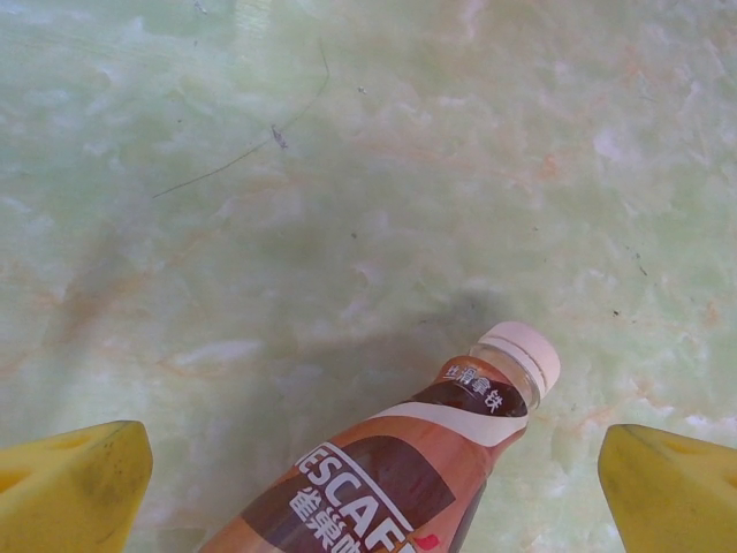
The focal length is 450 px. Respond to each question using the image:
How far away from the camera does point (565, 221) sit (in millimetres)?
223

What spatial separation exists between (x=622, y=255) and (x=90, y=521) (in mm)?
241

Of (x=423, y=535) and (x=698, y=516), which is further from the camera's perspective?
(x=423, y=535)

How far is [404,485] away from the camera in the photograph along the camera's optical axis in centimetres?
12.7

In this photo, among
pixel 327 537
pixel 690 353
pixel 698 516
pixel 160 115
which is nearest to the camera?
pixel 698 516

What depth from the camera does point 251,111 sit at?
0.184 m

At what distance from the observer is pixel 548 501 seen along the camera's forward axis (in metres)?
0.195

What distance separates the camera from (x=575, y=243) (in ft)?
0.729

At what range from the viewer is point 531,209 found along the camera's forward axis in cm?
21.7

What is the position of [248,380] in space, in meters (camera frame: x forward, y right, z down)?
(0.167, -0.045, 0.039)

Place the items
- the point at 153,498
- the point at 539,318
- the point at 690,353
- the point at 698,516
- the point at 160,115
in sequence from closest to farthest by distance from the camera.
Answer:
the point at 698,516
the point at 153,498
the point at 160,115
the point at 539,318
the point at 690,353

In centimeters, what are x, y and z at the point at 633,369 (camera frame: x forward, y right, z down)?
(22.1, 13.1, 4.6)

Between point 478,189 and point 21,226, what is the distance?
0.593ft

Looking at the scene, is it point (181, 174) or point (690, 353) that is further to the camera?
point (690, 353)

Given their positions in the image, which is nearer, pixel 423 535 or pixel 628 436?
pixel 628 436

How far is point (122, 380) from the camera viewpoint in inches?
6.10

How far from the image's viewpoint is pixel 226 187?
0.578 feet

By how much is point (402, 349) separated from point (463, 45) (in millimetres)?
151

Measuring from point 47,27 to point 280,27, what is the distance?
87 mm

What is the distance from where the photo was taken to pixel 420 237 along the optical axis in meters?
0.198

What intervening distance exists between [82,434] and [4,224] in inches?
4.49

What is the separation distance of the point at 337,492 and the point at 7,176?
5.99 inches

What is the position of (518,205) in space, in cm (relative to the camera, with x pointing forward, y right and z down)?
(21.6, 7.2, -3.4)
